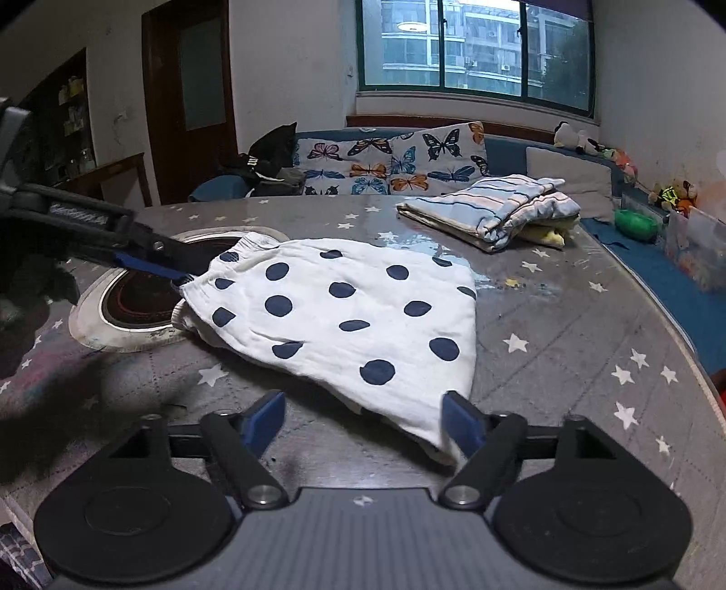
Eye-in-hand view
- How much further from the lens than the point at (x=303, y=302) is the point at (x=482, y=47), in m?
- 1.74 metres
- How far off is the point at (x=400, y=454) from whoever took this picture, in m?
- 0.18 metres
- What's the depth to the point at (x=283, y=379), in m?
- 0.24 metres
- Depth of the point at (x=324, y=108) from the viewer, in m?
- 1.98 metres
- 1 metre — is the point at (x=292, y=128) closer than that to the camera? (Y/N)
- N
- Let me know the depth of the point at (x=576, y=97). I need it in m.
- 2.00 metres
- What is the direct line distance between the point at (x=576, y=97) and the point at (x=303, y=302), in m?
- 3.16 metres
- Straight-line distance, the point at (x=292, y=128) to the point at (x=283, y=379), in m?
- 2.07 metres
